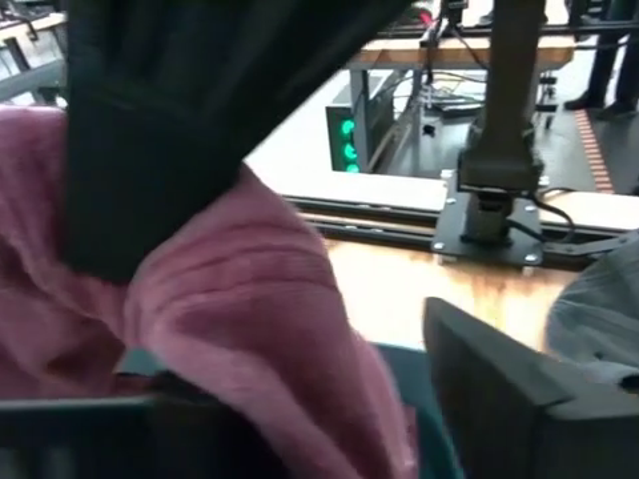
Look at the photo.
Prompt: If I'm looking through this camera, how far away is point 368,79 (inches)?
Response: Depth: 62.4 in.

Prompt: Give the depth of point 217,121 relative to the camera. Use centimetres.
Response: I'd say 7.3 cm.

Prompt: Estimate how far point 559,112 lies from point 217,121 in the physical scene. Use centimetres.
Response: Roughly 316.2 cm.

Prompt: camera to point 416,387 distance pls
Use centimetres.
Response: About 31.2 cm from the camera.

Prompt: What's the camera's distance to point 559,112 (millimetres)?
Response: About 2711 mm.

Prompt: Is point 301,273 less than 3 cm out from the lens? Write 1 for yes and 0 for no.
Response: 0

